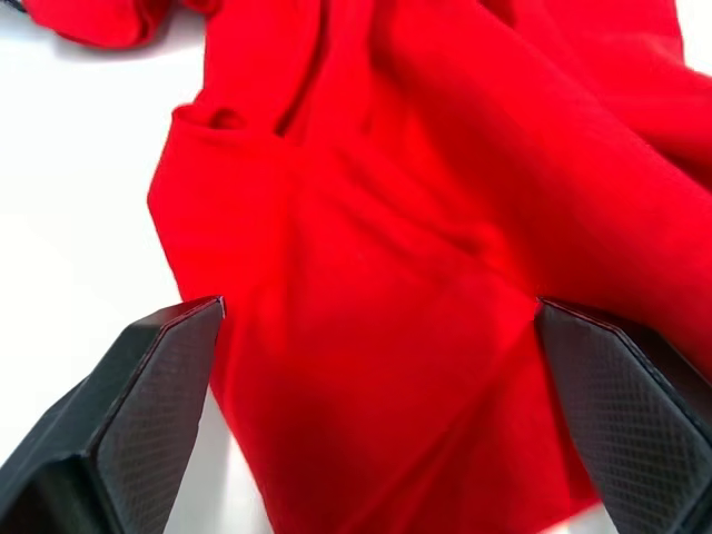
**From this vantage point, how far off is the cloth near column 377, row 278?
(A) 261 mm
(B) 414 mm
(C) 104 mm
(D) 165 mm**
C

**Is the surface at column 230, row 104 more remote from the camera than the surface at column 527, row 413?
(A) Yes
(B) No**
A

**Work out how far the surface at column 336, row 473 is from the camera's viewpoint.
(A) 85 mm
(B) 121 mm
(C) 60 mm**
A

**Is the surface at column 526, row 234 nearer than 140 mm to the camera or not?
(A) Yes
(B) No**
A

